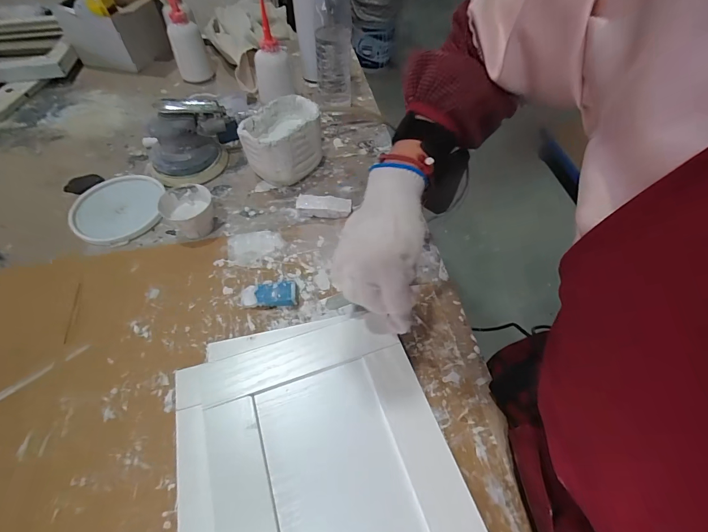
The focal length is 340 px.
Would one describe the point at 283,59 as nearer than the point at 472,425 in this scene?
No

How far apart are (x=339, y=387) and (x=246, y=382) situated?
0.080 m

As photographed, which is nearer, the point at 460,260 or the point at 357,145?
the point at 357,145

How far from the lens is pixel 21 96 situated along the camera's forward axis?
63.7 centimetres

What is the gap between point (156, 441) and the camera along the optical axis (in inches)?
12.45

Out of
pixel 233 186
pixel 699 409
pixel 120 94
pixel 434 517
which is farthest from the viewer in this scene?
pixel 120 94

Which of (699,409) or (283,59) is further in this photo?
(283,59)

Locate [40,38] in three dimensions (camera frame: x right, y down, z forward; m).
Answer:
(-0.712, -0.517, 0.782)

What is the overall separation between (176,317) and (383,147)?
1.320 feet

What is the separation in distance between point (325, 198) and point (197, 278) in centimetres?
19.4

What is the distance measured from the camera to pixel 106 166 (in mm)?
534

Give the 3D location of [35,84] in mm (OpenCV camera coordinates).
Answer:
(-607, -346, 657)

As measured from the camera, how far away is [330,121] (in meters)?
0.617

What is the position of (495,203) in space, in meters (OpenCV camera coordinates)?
(0.621, -0.275, 1.516)

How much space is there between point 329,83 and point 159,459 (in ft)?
1.868

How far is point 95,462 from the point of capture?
30.5 centimetres

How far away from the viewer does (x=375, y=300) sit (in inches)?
11.80

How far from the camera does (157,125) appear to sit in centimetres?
46.3

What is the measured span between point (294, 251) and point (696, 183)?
374 millimetres

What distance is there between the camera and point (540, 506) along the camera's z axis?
0.843ft

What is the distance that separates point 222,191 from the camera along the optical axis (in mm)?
511

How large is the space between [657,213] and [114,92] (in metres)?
0.841

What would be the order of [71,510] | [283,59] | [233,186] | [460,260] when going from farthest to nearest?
[460,260]
[283,59]
[233,186]
[71,510]
